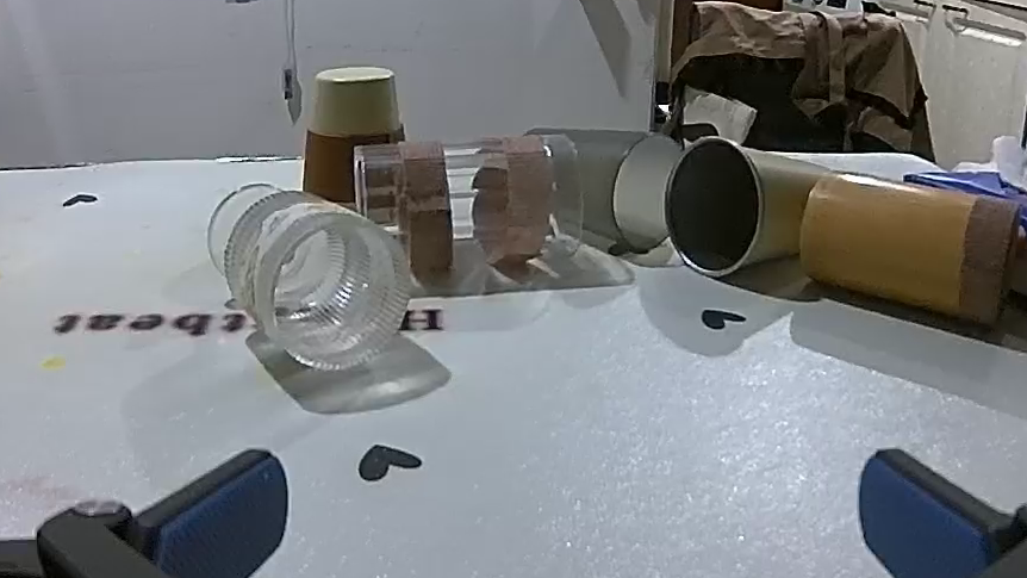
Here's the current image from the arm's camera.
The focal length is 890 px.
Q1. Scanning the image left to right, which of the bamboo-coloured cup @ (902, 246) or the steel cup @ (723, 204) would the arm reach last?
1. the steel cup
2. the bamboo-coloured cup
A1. 2. the bamboo-coloured cup

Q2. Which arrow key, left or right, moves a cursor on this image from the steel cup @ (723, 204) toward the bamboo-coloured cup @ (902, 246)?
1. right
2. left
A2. 1. right

